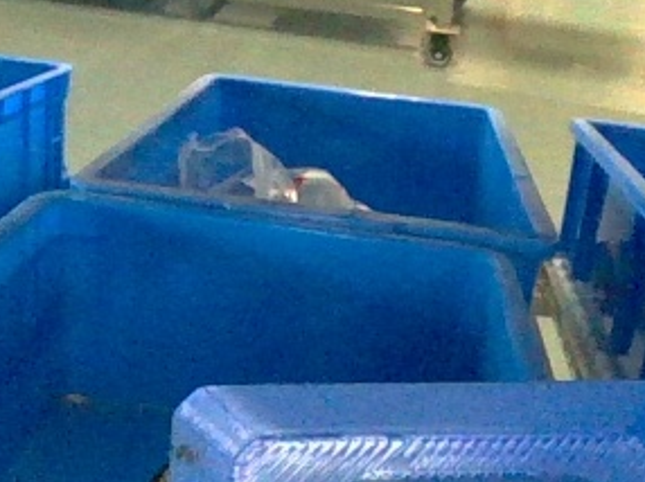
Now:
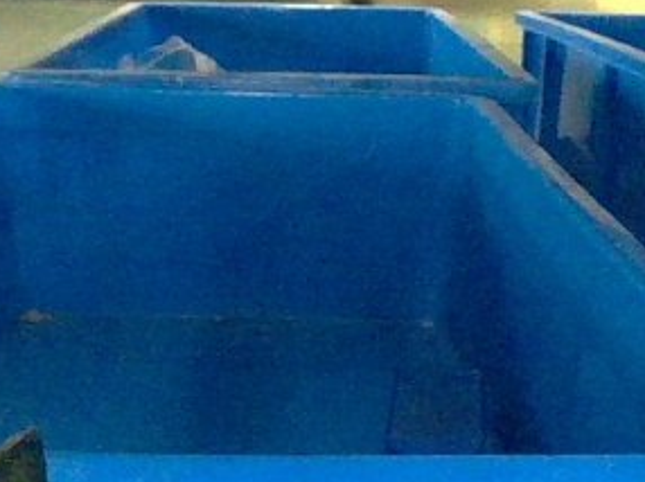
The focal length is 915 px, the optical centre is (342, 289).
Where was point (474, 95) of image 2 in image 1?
[497, 252]
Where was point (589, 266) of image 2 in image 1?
out of view
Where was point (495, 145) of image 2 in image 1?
[500, 320]
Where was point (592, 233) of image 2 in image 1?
hidden
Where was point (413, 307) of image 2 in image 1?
hidden
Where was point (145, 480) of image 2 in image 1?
out of view
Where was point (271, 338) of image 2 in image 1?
hidden
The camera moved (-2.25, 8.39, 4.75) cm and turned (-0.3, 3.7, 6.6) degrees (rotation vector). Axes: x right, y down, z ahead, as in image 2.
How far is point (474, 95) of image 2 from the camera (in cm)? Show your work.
In image 1: (497, 252)
Lens distortion: small
With the camera's turn undone = (497, 252) rotated by (0.3, -3.7, -6.6) degrees = (431, 234)
Disparity in y = 234 − 95 = 139 px
Pixels from centre = 234 − 289 = -55 px
Depth = (focal length × move down − pixels from centre × move ahead) / disparity = (915 × 8.39 − (-55) × 4.75) / 139 = (7676.85 − (-261.25)) / 139 = 7938.1 / 139 = 57.1 cm
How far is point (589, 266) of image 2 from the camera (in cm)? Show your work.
In image 1: out of view, so can't triangulate
Depth by eye ≈ 32.6 cm
